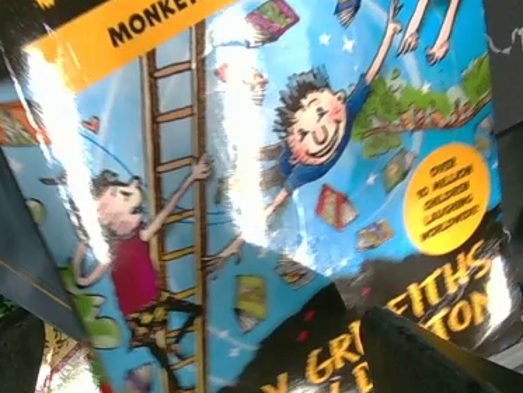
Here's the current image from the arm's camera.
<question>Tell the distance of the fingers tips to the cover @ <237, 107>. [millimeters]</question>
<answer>59</answer>
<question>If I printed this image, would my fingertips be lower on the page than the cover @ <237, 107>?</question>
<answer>yes</answer>
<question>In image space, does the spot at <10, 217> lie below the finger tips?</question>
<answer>no</answer>
